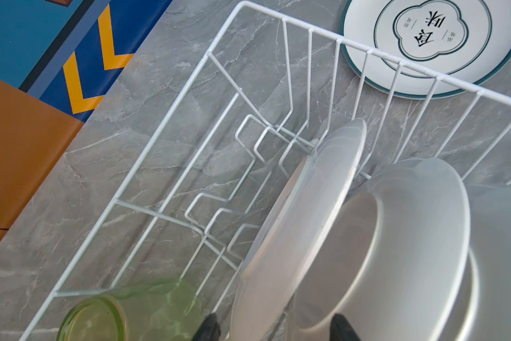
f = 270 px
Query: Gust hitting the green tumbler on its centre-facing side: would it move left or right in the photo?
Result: left
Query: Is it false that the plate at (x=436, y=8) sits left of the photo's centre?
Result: yes
